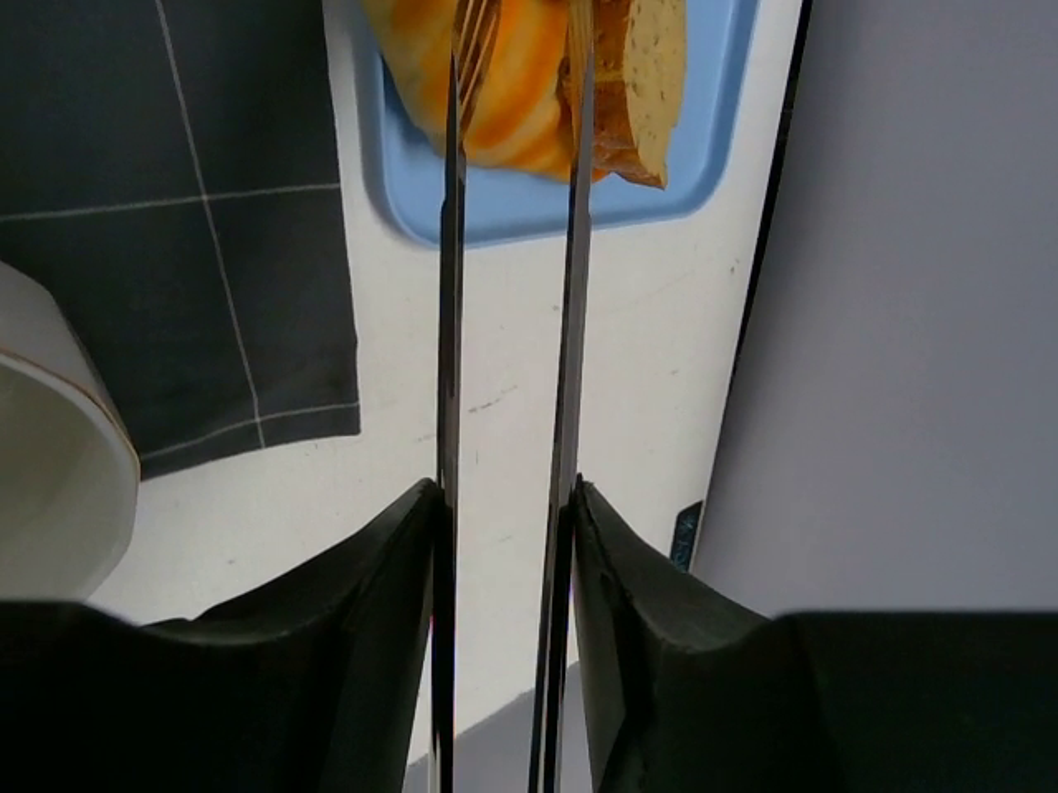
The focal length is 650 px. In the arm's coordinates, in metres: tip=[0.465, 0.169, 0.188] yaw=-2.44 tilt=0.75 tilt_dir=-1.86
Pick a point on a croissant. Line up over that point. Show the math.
Croissant: at (514, 85)
Going straight down, the gripper lands at: (265, 291)
Error right in the image ≈ 0.084 m
Error up in the image ≈ 0.077 m
Image right, in the arm's axes = (cos(yaw), sin(yaw)) = (cos(-2.44), sin(-2.44)) = (-0.764, -0.645)
Image up, in the arm's axes = (-sin(yaw), cos(yaw)) = (0.645, -0.764)
Move = error right · image right + error up · image up = 0.084 · (-0.764, -0.645) + 0.077 · (0.645, -0.764) = (-0.015, -0.113) m
Target = tip + move = (0.465, 0.169) + (-0.015, -0.113) = (0.450, 0.056) m
Length of the move = √((-0.015)² + (-0.113)²) = 0.114 m
Lined up already (within 0.02 m)? 0.114 ≥ 0.02, so no
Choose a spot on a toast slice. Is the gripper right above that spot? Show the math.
Toast slice: at (648, 68)
Going straight down, the gripper lands at: (265, 291)
Error right in the image ≈ 0.144 m
Error up in the image ≈ 0.082 m
Image right, in the arm's axes = (cos(yaw), sin(yaw)) = (cos(-2.44), sin(-2.44)) = (-0.764, -0.645)
Image up, in the arm's axes = (-sin(yaw), cos(yaw)) = (0.645, -0.764)
Move = error right · image right + error up · image up = 0.144 · (-0.764, -0.645) + 0.082 · (0.645, -0.764) = (-0.057, -0.156) m
Target = tip + move = (0.465, 0.169) + (-0.057, -0.156) = (0.408, 0.013) m
Length of the move = √((-0.057)² + (-0.156)²) = 0.166 m
Lined up (within 0.02 m)? 0.166 ≥ 0.02, so no
